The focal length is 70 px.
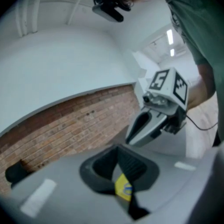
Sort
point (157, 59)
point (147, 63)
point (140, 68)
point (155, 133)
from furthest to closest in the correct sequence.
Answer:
point (157, 59) → point (147, 63) → point (140, 68) → point (155, 133)

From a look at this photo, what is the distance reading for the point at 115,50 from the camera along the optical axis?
43.49 inches

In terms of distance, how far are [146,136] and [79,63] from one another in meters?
0.939

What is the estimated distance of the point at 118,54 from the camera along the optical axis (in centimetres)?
112.7

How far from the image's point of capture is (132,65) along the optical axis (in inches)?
45.24

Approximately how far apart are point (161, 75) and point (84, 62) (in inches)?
35.73

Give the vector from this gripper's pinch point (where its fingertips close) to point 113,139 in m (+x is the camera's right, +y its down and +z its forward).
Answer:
(-0.003, 0.312, 0.716)

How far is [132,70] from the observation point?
1202 millimetres

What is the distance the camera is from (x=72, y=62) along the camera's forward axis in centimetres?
59.6

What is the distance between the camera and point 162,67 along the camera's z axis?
3765mm

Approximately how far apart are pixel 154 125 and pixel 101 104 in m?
0.810

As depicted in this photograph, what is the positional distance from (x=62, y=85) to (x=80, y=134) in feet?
1.723

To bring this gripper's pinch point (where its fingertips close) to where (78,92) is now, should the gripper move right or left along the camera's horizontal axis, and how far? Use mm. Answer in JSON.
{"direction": "left", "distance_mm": 343}

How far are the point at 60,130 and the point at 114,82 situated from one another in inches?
34.64

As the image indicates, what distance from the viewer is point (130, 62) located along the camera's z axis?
1.145m

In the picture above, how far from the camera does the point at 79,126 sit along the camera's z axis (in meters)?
0.680

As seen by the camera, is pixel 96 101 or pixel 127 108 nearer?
pixel 96 101

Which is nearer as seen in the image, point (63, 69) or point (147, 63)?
point (63, 69)

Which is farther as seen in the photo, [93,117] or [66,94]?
[93,117]

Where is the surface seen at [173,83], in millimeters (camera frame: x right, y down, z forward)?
(103, -50, 81)

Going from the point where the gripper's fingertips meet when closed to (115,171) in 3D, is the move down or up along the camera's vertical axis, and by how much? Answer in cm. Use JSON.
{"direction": "down", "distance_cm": 31.1}

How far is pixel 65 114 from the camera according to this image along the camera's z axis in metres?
0.618

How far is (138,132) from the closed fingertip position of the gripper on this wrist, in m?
0.051

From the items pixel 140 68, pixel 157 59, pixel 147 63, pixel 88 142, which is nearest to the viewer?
pixel 88 142

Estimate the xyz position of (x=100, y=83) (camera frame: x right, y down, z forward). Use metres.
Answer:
(-0.148, -0.352, 0.755)

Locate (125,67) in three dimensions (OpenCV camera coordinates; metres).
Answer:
(0.247, -0.895, 1.144)

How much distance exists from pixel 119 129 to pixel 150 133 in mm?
882
